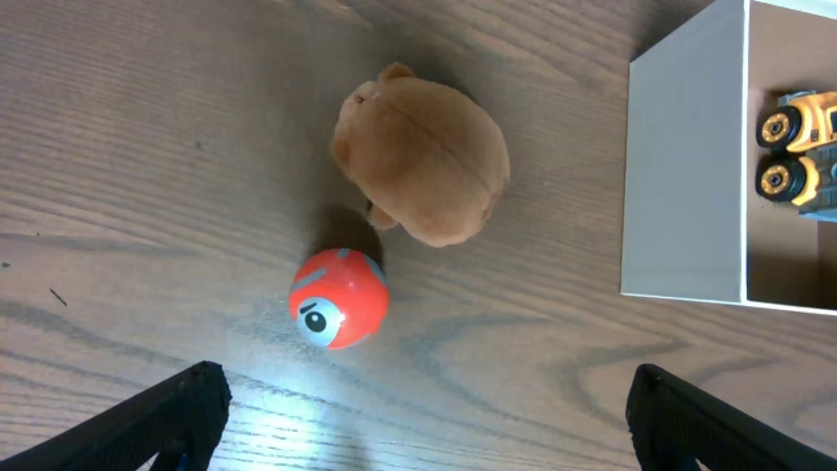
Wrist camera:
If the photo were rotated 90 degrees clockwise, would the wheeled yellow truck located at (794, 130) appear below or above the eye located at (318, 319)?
below
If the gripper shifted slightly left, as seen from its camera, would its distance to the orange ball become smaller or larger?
smaller
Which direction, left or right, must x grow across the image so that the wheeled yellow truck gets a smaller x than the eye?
left
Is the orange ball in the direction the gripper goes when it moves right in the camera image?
no
